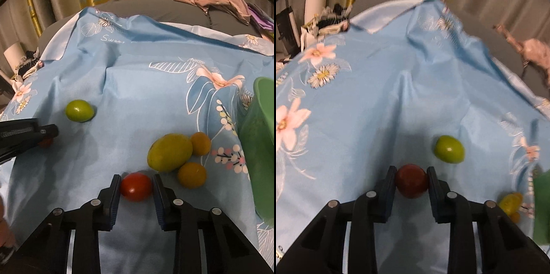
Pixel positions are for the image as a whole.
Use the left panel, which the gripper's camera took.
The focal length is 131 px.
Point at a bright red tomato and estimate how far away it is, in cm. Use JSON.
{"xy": [136, 186], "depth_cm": 10.2}
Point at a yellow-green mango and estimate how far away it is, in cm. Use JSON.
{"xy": [169, 155], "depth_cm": 10.9}
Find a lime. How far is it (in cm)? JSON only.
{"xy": [79, 113], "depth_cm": 16.2}
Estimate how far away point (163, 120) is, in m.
0.16
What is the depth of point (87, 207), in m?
0.07
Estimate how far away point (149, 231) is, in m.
0.10
